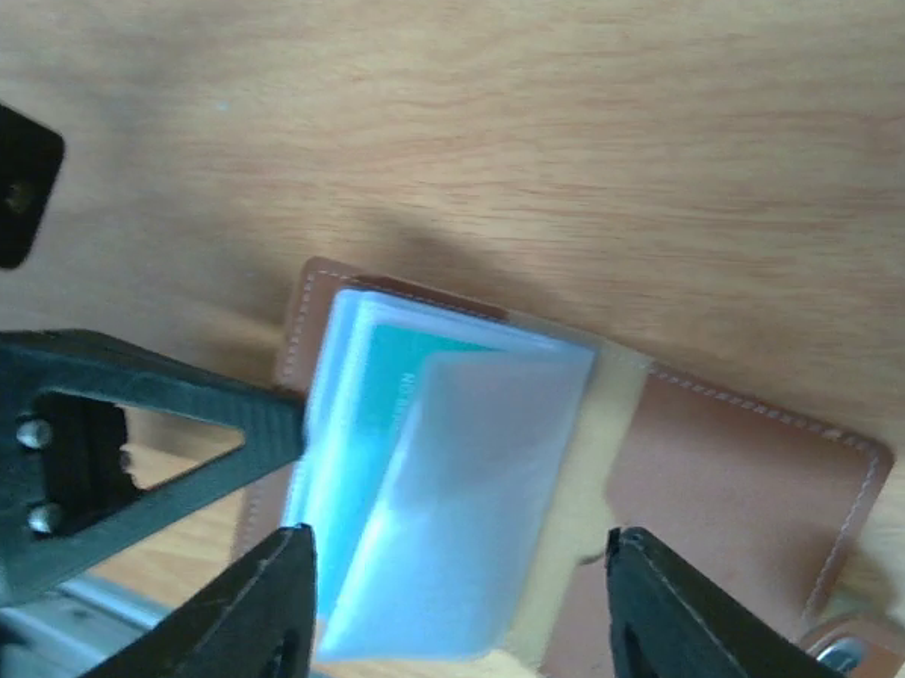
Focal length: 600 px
Q: The gripper needs to line up with the wallet; what side-to-side move does that take? (in m)
A: right 0.077
